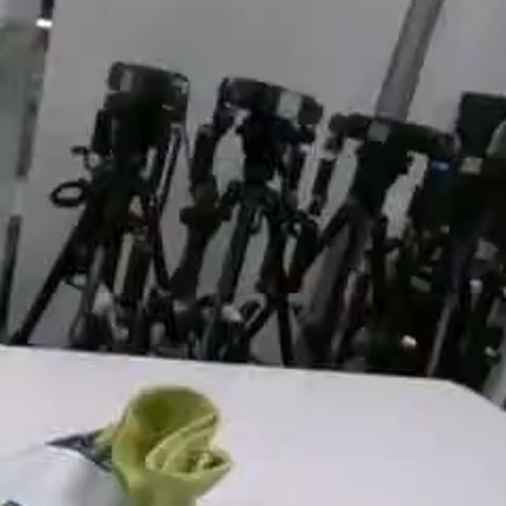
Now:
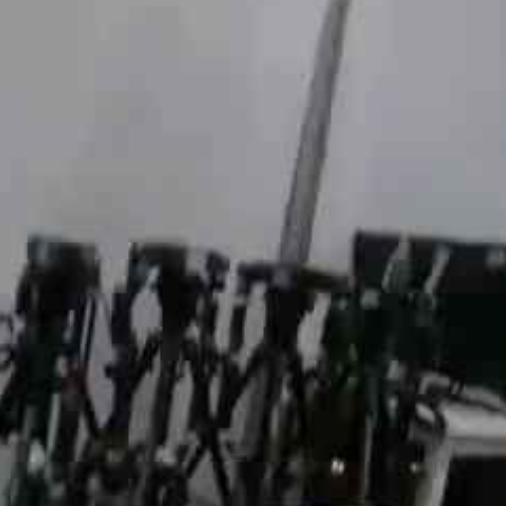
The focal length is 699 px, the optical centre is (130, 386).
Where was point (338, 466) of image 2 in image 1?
[409, 341]
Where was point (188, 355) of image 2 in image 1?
[267, 209]
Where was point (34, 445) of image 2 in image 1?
[101, 286]
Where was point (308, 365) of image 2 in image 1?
[392, 234]
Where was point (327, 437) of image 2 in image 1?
[402, 311]
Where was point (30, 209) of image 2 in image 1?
[114, 35]
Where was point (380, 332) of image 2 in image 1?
[476, 205]
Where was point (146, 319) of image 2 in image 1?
[228, 165]
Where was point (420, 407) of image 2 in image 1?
out of view
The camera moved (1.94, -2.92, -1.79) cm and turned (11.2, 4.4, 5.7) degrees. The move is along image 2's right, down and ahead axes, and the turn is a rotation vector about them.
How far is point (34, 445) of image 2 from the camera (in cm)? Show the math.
Match in image 1: (101, 286)
Lens distortion: small
Without the rotation = (101, 286) rotated by (-11.2, -4.4, -5.7) degrees = (44, 429)
Parallax in y = 429 − 445 = -16 px
Pixels from centre = 429 − 386 = 43 px
Depth = (focal length × move down − pixels from centre × move ahead) ÷ parallax = (699 × (-2.92) − 43 × (-1.79)) ÷ (-16) = (-2041.08 − (-76.97)) ÷ (-16) = -1964.11 ÷ (-16) = 122.8 cm
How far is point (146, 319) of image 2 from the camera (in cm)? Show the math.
Match in image 1: (228, 165)
Lens distortion: small
Without the rotation = (228, 165) rotated by (-11.2, -4.4, -5.7) degrees = (156, 304)
Parallax in y = 304 − 319 = -15 px
Pixels from centre = 304 − 386 = -82 px
Depth = (focal length × move down − pixels from centre × move ahead) ÷ parallax = (699 × (-2.92) − (-82) × (-1.79)) ÷ (-15) = (-2041.08 − 146.78) ÷ (-15) = -2187.86 ÷ (-15) = 145.9 cm
